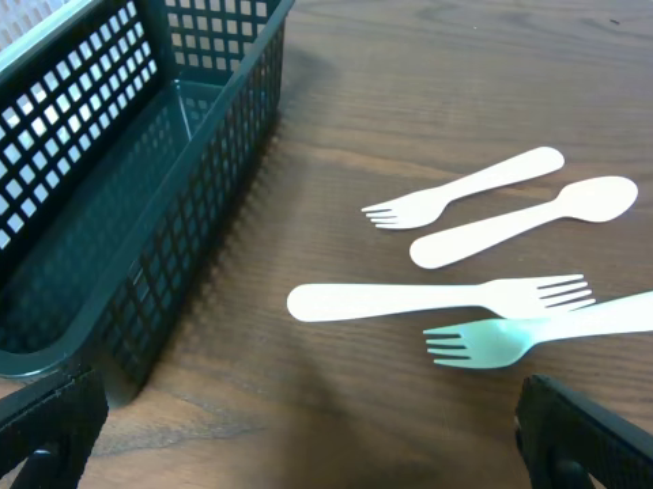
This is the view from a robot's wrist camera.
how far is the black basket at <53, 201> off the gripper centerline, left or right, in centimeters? Left by 16.0 centimeters.
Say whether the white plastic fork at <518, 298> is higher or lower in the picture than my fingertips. Higher.
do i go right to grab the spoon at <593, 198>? Yes.
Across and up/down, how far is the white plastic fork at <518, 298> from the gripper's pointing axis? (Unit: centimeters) Right by 11.7 centimeters / down by 5.9 centimeters.
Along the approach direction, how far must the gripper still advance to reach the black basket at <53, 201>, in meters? 0.188 meters.
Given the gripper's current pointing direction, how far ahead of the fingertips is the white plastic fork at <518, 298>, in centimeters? 13.9 centimeters.
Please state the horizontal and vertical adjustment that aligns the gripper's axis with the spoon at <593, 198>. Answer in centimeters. Right by 19.0 centimeters / down by 2.4 centimeters.
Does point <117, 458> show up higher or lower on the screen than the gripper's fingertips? Lower.
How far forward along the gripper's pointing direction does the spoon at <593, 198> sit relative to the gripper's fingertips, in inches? 8.2 inches.
